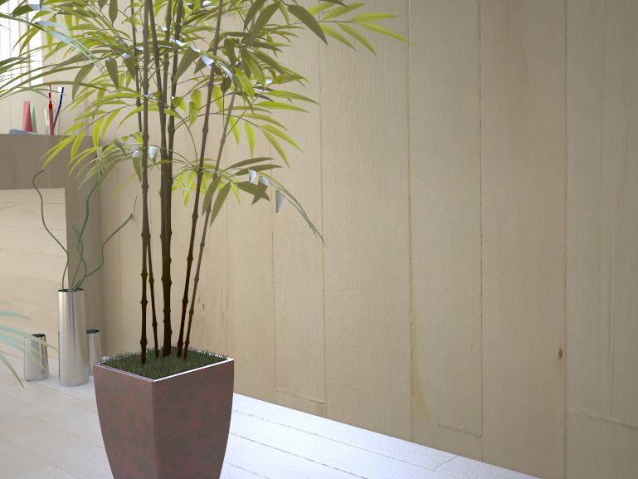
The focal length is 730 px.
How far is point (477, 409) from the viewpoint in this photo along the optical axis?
1.63m

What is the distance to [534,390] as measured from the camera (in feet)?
5.06

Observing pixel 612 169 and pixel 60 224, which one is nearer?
pixel 612 169

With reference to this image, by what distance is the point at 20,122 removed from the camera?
9.38 ft

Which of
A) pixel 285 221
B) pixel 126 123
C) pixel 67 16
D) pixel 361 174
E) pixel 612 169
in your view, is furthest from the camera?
pixel 126 123

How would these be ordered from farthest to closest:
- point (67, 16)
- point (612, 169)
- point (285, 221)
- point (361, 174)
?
point (285, 221), point (361, 174), point (67, 16), point (612, 169)

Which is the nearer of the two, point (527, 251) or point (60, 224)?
point (527, 251)

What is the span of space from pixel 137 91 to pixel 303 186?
66 centimetres

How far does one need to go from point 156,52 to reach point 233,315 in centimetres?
95

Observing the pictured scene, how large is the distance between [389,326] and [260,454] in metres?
0.42

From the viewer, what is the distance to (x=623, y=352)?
1419 millimetres

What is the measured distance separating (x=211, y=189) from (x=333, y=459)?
0.70 metres

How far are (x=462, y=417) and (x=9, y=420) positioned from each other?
1.17m

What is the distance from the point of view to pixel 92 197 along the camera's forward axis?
8.23 ft

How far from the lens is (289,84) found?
6.28 ft

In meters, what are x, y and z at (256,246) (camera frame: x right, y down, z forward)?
(-0.17, 0.02, 2.04)

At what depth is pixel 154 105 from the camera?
1.41 metres

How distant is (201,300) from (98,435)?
540 millimetres

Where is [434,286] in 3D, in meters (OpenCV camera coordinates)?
(0.26, 0.11, 1.68)

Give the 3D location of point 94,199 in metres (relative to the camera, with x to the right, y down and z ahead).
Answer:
(-0.78, -0.14, 2.52)

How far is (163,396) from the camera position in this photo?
52.9 inches

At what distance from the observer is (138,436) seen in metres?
1.38

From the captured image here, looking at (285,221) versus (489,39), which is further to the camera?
(285,221)
